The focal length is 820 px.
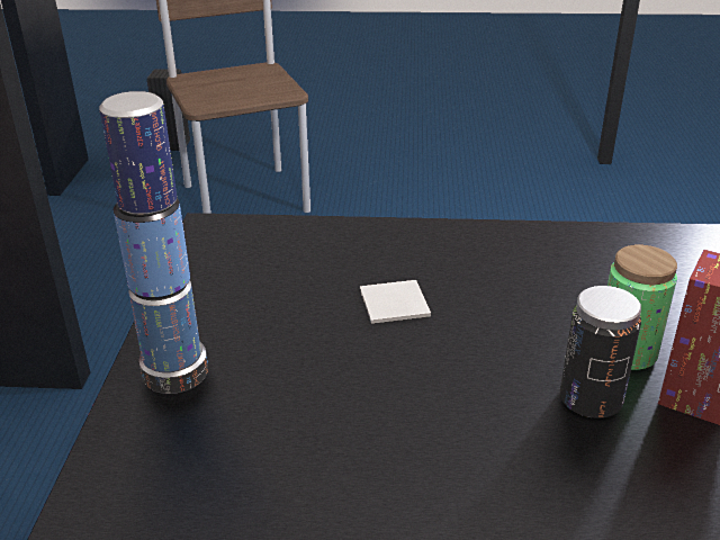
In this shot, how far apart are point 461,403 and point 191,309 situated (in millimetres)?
354

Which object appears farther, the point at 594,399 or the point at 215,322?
the point at 215,322

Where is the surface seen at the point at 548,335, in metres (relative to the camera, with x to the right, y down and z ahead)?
(0.261, 0.091, 1.135)

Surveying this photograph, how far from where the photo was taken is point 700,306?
0.923 meters

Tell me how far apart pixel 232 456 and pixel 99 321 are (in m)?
1.728

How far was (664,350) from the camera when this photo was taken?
43.53 inches

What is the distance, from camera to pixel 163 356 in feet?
3.285

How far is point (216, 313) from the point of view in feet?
3.892

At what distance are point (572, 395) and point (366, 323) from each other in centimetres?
31.1

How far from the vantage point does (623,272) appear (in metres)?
1.008

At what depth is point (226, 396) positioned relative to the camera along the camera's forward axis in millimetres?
1035

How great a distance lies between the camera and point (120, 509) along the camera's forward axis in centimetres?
88.5

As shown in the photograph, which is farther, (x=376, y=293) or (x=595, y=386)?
(x=376, y=293)

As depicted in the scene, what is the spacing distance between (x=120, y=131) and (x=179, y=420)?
362mm

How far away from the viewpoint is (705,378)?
3.161ft

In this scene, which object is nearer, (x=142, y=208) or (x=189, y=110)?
(x=142, y=208)

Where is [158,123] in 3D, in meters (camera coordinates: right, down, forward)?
(-0.213, -0.155, 0.863)
